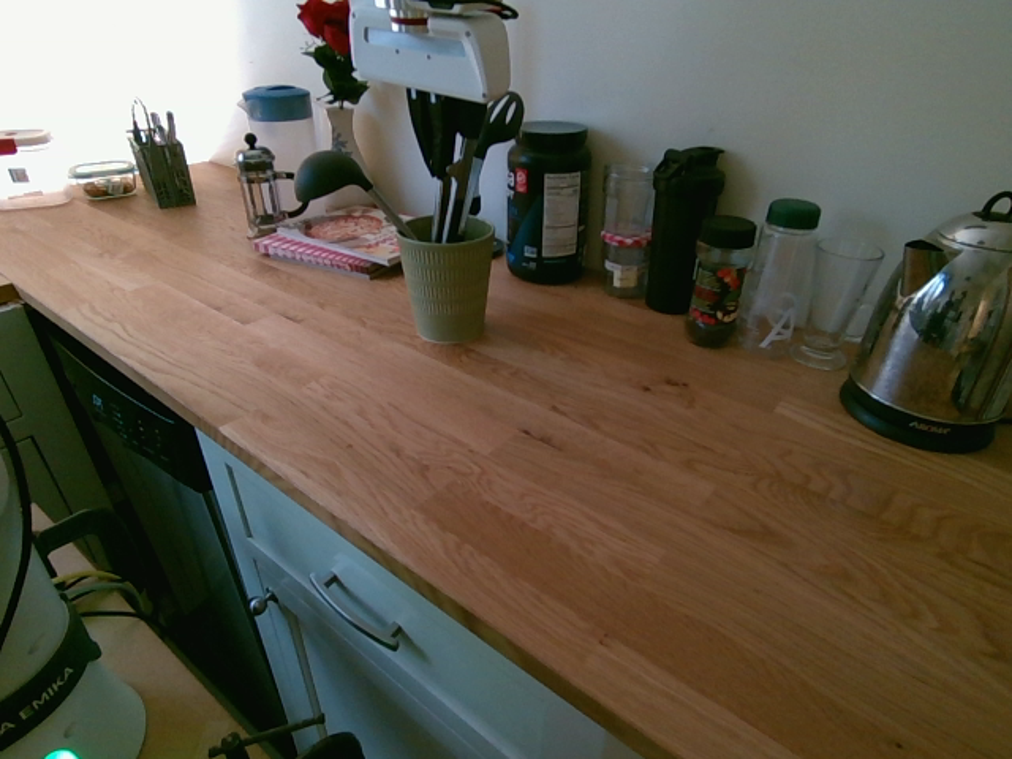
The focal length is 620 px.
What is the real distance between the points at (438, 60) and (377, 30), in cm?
9.2
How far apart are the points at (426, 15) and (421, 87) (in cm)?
7.3
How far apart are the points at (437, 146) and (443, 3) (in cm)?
15.5
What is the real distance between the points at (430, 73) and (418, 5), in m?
0.068
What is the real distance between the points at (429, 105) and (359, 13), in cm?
11.6
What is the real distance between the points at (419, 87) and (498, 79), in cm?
11.0
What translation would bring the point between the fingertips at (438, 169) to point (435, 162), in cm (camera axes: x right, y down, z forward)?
-0.1, -0.2, -2.0
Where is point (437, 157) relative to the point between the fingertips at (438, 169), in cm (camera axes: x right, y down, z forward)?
0.1, -0.6, -2.5
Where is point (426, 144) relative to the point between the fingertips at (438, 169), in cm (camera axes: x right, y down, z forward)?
-1.2, -2.0, -2.5
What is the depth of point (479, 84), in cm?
60.3
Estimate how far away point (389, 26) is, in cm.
63.8
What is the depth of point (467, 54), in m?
0.596
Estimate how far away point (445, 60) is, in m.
0.616
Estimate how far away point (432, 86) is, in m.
0.644
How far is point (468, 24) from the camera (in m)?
0.569
